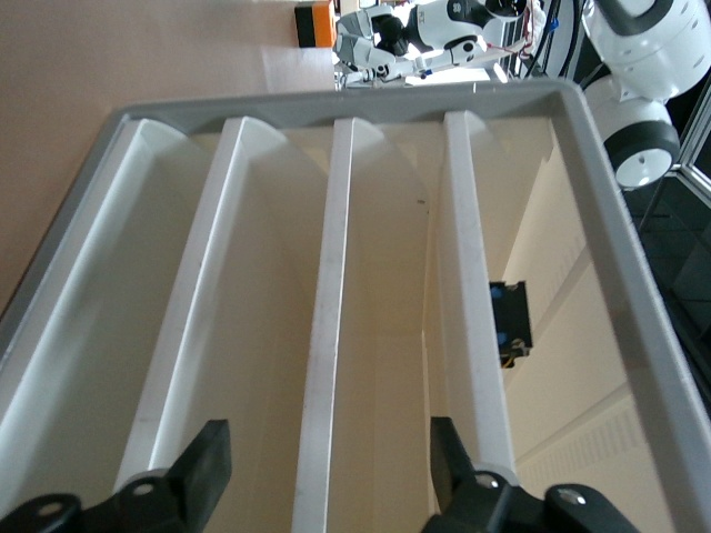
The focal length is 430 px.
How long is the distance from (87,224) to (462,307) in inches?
7.79

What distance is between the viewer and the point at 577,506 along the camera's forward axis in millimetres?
96

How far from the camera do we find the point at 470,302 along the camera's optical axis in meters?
0.19

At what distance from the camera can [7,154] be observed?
0.20m

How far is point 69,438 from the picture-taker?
0.20m

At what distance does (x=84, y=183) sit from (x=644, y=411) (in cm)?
29.5

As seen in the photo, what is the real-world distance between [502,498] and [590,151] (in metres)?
0.19

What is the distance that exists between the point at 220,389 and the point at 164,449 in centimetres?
5.2

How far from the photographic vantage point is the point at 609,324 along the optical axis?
0.626 ft

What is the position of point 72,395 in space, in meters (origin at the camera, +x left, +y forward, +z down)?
(0.139, 0.208, 0.061)

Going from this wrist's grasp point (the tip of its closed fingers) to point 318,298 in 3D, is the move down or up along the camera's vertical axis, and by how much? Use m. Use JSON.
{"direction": "up", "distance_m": 0.050}

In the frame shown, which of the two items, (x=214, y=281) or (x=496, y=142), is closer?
(x=214, y=281)

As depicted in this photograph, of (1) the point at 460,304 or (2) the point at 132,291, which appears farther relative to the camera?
(2) the point at 132,291

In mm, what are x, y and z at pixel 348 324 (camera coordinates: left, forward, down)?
(5, 221, 27)

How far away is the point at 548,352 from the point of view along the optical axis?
25.2cm

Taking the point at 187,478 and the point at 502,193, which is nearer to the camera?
the point at 187,478

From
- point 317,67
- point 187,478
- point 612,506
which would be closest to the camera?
point 612,506

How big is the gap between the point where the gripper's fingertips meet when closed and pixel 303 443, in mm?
12

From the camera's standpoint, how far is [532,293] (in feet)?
0.92

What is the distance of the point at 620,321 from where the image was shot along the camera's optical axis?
184 mm

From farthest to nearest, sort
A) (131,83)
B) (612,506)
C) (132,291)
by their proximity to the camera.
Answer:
(131,83)
(132,291)
(612,506)

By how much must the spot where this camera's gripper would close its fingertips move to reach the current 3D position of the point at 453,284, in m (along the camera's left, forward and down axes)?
(-0.055, 0.040, -0.056)

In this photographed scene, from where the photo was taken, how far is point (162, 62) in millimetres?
337

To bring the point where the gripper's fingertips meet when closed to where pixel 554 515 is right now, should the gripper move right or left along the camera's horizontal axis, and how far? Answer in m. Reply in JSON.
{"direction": "right", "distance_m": 0.055}

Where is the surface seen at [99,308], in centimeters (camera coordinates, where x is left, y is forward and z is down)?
(13.8, 22.7, 2.0)

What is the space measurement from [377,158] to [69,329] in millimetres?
196

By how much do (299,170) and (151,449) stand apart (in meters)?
0.19
